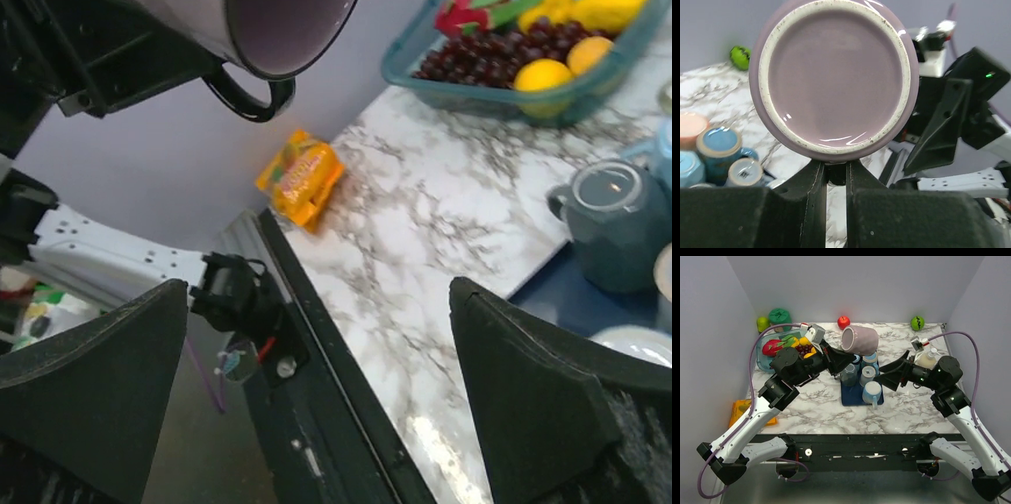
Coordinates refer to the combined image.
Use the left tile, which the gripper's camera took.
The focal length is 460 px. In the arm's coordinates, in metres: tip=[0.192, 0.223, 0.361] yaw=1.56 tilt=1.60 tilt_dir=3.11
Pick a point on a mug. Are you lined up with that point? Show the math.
Mug: pixel (614, 232)
Going straight down, the gripper lands at: (570, 488)
Offset right in the image ≈ 0.107 m
Offset up in the image ≈ 0.148 m
Image right, in the arm's axes = (cos(yaw), sin(yaw)) = (cos(1.56), sin(1.56)) = (0.011, 1.000)
Image up, in the arm's axes = (-sin(yaw), cos(yaw)) = (-1.000, 0.011)
Move = offset right × image right + offset up × image up = 0.107 × (0.011, 1.000) + 0.148 × (-1.000, 0.011) = (-0.147, 0.109) m
Goal = tip + move = (0.192, 0.223) + (-0.147, 0.109) = (0.045, 0.332) m
Distance to move = √((-0.147)² + 0.109²) = 0.183 m
Lined up (within 0.02 m)? 0.183 ≥ 0.02, so no
